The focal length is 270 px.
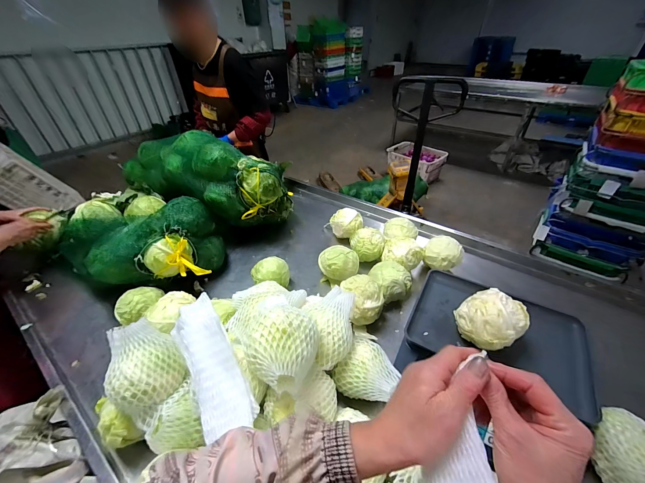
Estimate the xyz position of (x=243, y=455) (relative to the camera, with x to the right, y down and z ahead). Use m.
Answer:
(-0.073, 0.198, 0.251)

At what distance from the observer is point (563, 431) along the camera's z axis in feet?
0.70

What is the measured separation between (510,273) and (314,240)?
0.68m

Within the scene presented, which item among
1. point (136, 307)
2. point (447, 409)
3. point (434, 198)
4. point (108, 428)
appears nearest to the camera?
point (447, 409)

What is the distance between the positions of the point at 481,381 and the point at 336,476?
0.493ft

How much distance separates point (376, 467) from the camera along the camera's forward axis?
0.23 m

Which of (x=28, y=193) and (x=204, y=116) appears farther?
(x=28, y=193)

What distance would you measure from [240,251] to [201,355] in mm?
601

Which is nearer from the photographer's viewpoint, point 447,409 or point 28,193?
point 447,409

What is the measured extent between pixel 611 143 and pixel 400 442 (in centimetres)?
159.5

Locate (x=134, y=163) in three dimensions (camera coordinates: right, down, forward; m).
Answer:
(-0.780, -0.325, 1.128)

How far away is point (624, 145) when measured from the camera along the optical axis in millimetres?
1134

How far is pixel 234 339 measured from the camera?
21.84 inches

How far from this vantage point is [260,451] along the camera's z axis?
0.811 feet

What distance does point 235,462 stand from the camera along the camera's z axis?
0.25 meters

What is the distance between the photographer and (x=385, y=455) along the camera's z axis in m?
0.23

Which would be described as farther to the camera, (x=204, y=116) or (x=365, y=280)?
(x=204, y=116)

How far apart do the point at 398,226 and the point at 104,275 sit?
85.0 centimetres

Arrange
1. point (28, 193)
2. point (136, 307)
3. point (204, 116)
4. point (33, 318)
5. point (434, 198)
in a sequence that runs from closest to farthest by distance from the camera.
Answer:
1. point (136, 307)
2. point (33, 318)
3. point (204, 116)
4. point (28, 193)
5. point (434, 198)

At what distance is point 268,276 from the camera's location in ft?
2.55

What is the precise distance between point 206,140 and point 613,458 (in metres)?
1.22

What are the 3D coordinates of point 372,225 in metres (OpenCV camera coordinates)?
(0.208, -0.068, 1.124)

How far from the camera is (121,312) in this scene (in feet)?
2.23
